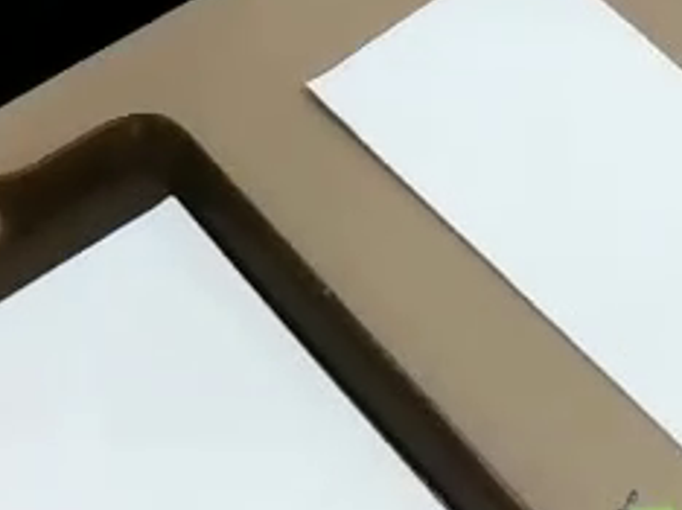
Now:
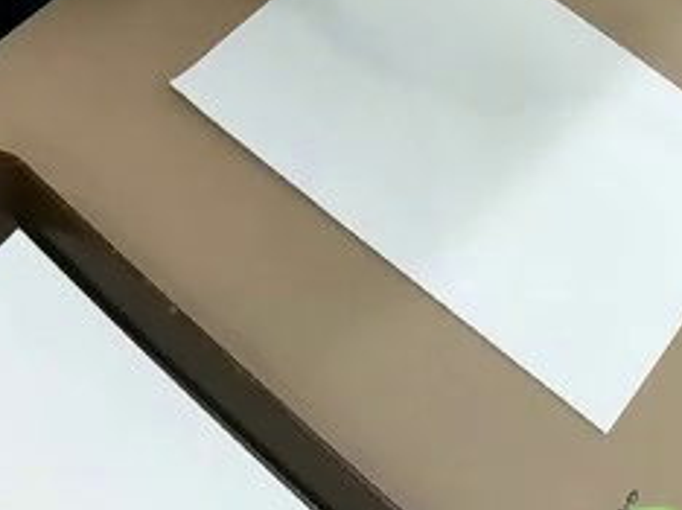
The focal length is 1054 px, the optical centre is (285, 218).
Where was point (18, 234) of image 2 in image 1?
[172, 200]
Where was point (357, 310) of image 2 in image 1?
[486, 319]
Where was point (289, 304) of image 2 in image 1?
[425, 304]
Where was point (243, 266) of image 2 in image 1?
[384, 263]
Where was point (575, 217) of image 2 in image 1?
out of view
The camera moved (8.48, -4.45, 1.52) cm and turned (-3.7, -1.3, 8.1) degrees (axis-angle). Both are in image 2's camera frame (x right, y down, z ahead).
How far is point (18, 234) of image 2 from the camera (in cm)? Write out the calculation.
Same point in image 1: (172, 200)
Lens distortion: small
Without the rotation = (172, 200) rotated by (3.7, 1.3, -8.1) degrees = (190, 147)
Shift in x = 190 - 18 = 172 px
Pixels from centre = 190 - 285 = -95 px
Depth = (focal length * move right - pixels from centre * move ahead) / shift = (1054 * 8.48 - (-95) * 1.52) / 172 = (8937.92 - (-144.4)) / 172 = 9082.32 / 172 = 52.8 cm
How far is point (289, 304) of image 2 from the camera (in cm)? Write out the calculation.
Same point in image 1: (425, 304)
Lens distortion: small
Without the rotation = (425, 304) rotated by (3.7, 1.3, -8.1) degrees = (455, 214)
Shift in x = 455 - 289 = 166 px
Pixels from centre = 455 - 285 = 170 px
Depth = (focal length * move right - pixels from centre * move ahead) / shift = (1054 * 8.48 - 170 * 1.52) / 166 = (8937.92 - 258.4) / 166 = 8679.52 / 166 = 52.3 cm
